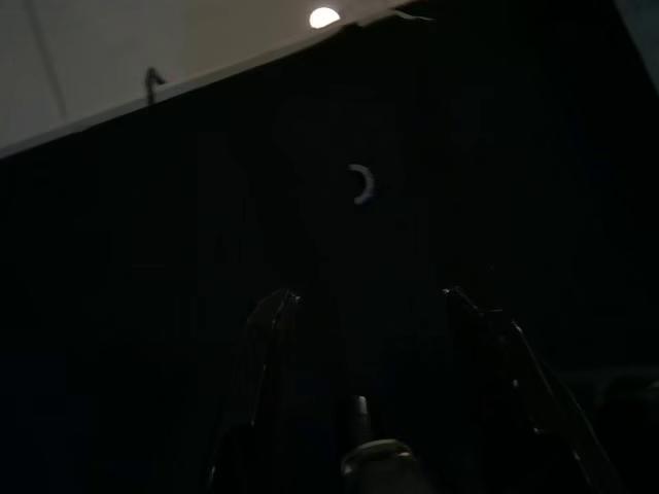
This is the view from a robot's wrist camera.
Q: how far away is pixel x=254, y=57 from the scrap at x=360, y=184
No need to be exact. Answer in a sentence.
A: A string stretched from the scrap at x=360, y=184 to pixel x=254, y=57 would measure 27cm.
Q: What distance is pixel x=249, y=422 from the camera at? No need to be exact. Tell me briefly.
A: Judging by eye, pixel x=249, y=422 is 7cm from the camera.
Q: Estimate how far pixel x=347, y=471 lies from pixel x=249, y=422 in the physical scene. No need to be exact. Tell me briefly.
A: Between pixel x=249, y=422 and pixel x=347, y=471, the distance is 35cm.
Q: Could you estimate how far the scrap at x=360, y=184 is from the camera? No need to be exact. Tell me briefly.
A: The scrap at x=360, y=184 lies at roughly 66cm from the camera.
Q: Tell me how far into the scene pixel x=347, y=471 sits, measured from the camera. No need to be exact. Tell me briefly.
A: Pixel x=347, y=471 lies at roughly 37cm from the camera.
